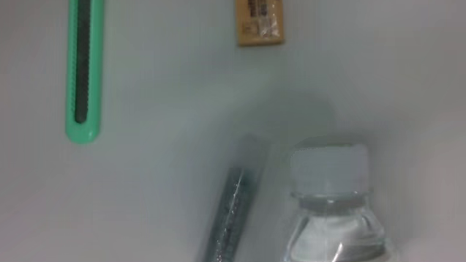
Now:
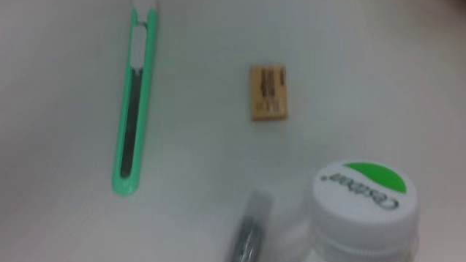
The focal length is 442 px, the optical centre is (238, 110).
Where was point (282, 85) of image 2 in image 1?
[276, 0]
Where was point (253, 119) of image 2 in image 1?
[240, 45]
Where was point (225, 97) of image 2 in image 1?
[203, 17]
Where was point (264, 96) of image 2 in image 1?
[253, 17]
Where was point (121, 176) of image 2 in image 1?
[76, 121]
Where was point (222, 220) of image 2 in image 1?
[203, 171]
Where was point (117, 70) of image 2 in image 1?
out of view
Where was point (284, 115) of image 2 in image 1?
[280, 40]
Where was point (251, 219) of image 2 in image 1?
[238, 169]
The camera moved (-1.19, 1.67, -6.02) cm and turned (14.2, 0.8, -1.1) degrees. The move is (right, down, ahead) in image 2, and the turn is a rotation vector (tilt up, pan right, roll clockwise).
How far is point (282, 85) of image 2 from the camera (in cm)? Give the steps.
Same point in image 1: (276, 0)
Lens distortion: small
With the camera's turn undone = (276, 0) rotated by (-14.2, -0.8, 1.1) degrees = (270, 112)
Shift in y = 112 - 85 = 27 px
Pixels from centre = 112 - 110 = 2 px
Depth = (focal length * move down - pixels from centre * move ahead) / shift = (442 * 1.67 - 2 * (-6.02)) / 27 = (738.14 - (-12.04)) / 27 = 750.18 / 27 = 27.8 cm
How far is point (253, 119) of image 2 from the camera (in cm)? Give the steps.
Same point in image 1: (240, 45)
Lens distortion: small
With the camera's turn undone = (240, 45) rotated by (-14.2, -0.8, 1.1) degrees = (234, 155)
Shift in y = 155 - 119 = 36 px
Pixels from centre = 155 - 110 = 45 px
Depth = (focal length * move down - pixels from centre * move ahead) / shift = (442 * 1.67 - 45 * (-6.02)) / 36 = (738.14 - (-270.9)) / 36 = 1009.04 / 36 = 28.0 cm
